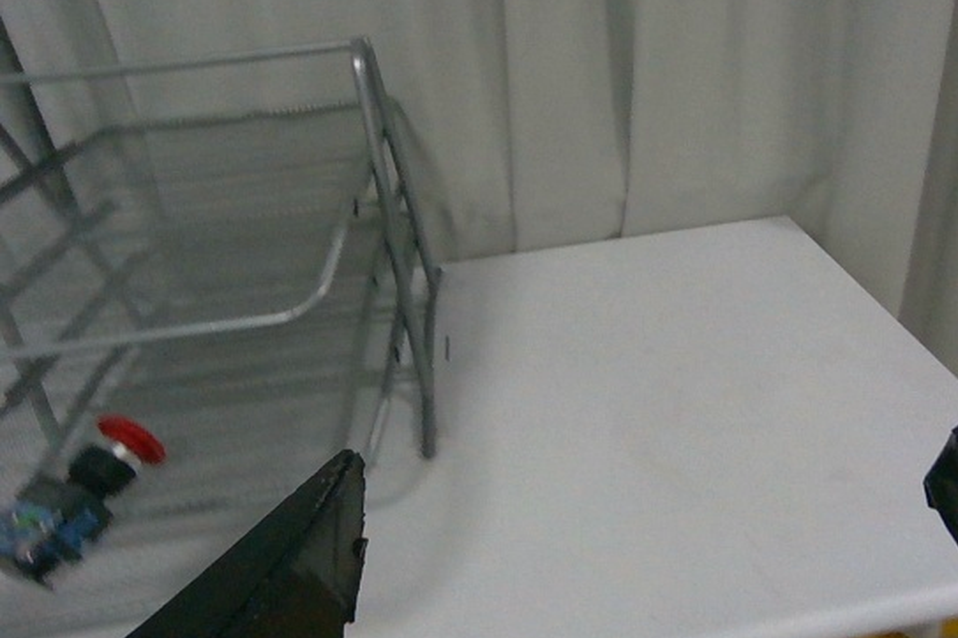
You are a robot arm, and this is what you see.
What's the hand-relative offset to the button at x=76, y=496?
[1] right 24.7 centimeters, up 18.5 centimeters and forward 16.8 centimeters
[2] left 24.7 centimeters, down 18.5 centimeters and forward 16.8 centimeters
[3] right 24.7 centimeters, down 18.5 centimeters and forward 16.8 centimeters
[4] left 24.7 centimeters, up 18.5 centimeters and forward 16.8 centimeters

[2] left 24.7 centimeters, down 18.5 centimeters and forward 16.8 centimeters

